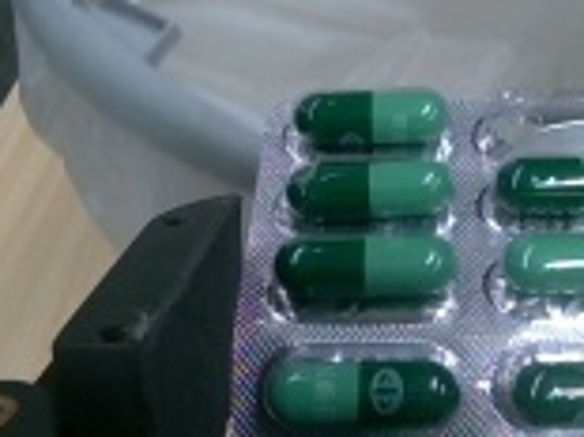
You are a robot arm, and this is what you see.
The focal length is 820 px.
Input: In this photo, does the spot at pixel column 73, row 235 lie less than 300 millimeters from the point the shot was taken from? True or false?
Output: false
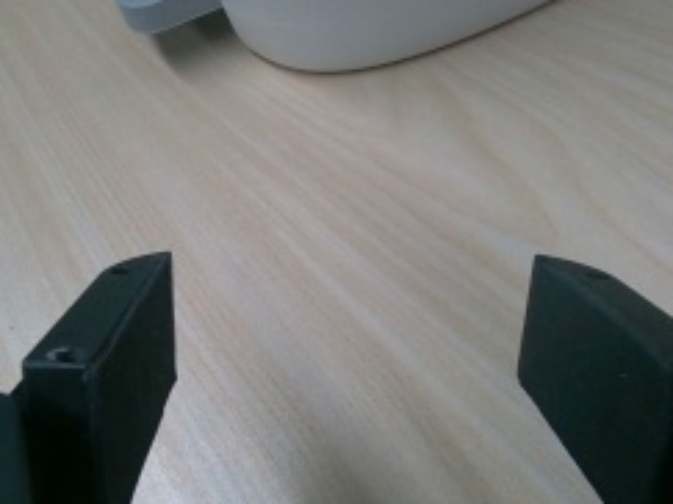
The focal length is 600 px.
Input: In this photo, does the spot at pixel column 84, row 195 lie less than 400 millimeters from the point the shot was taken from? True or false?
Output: true
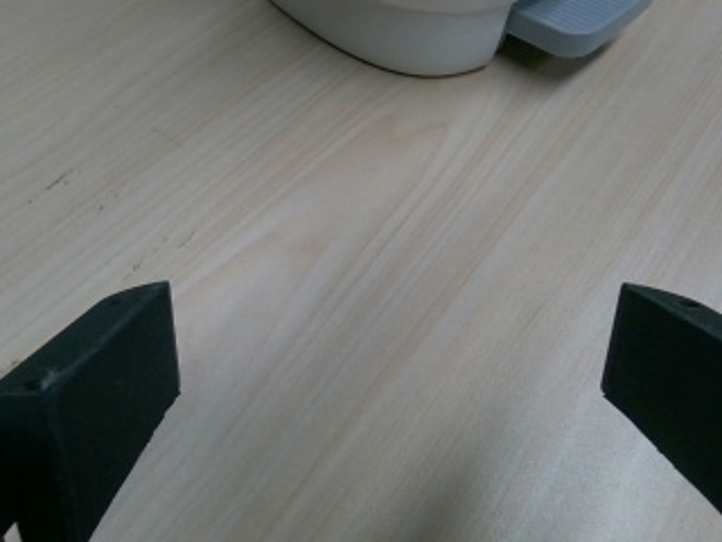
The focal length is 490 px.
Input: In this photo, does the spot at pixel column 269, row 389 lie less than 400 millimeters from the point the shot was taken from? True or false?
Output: true
